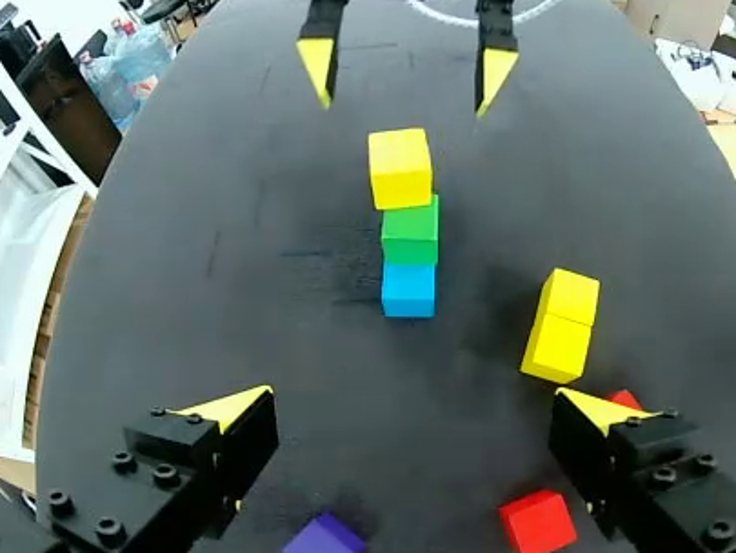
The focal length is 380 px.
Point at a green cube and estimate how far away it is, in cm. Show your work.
Position in the image: (407, 228)
Edges: (382, 230), (438, 230)
Size in the image = 438 - 382 = 56 px
Actual size ~ 3.0 cm
Depth = focal length * actual size / size in the image = 380 * 3.0 / 56 = 20.4 cm
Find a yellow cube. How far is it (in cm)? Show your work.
Position in the image: (400, 155)
Edges: (396, 132), (404, 206)
Size in the image = sqrt((404 - 396)**2 + (206 - 132)**2) = 74 px
Actual size ~ 4.0 cm
Depth = focal length * actual size / size in the image = 380 * 4.0 / 74 = 20.5 cm
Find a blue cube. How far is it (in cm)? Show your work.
Position in the image: (407, 282)
Edges: (382, 290), (435, 290)
Size in the image = 435 - 382 = 53 px
Actual size ~ 3.0 cm
Depth = focal length * actual size / size in the image = 380 * 3.0 / 53 = 21.5 cm
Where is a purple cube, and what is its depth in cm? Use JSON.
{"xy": [328, 546], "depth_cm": 15.0}
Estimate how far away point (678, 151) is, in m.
0.31
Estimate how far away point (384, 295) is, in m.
0.22
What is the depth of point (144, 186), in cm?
30.8
